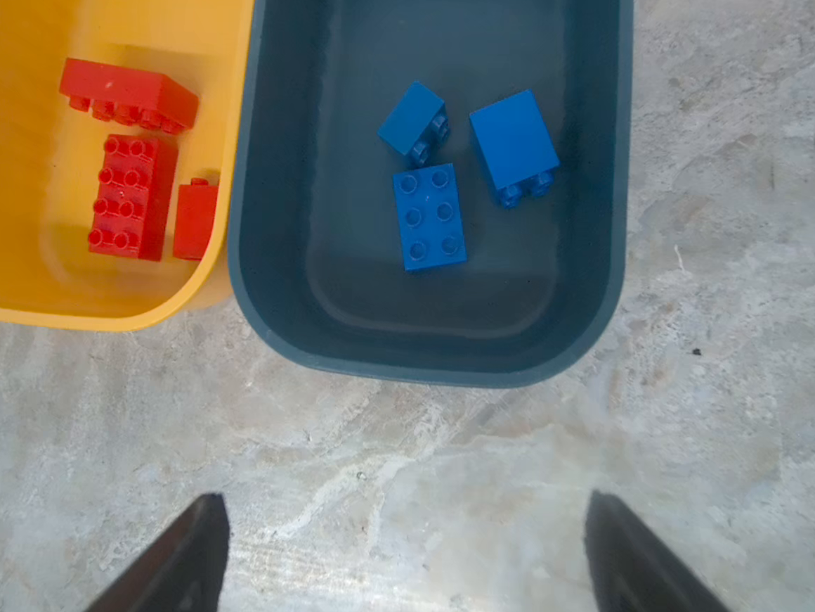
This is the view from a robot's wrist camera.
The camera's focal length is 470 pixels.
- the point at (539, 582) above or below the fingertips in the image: below
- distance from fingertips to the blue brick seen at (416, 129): 17.4 centimetres
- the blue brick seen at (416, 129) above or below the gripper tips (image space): above
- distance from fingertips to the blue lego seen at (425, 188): 16.8 centimetres
